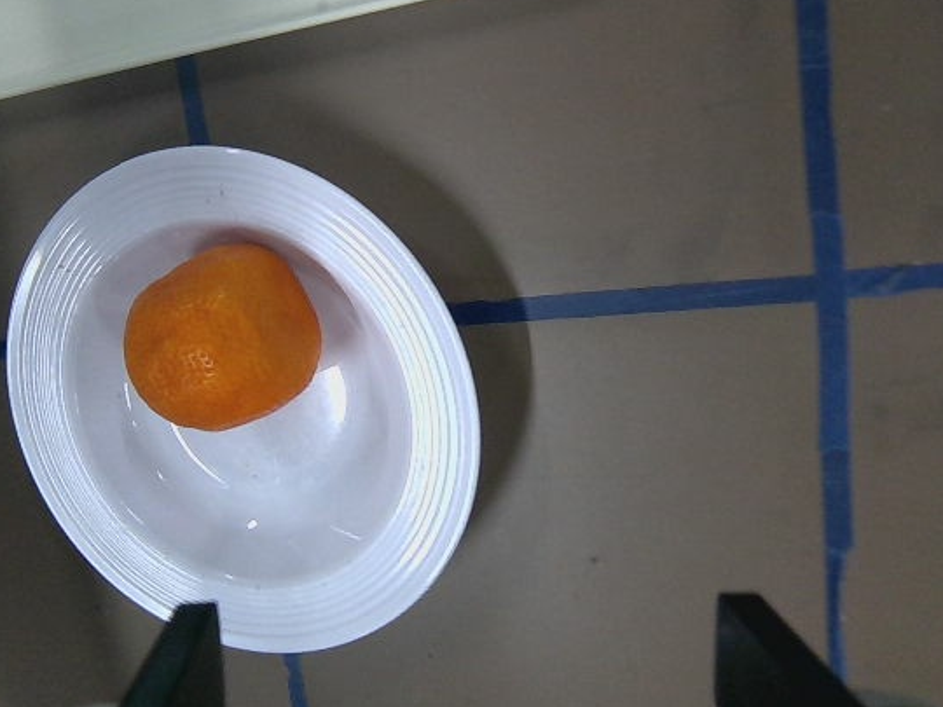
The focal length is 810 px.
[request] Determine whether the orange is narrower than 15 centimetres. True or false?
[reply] True
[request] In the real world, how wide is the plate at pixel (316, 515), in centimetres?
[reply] Around 22.3 centimetres
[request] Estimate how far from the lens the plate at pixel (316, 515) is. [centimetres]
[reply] Around 36.8 centimetres
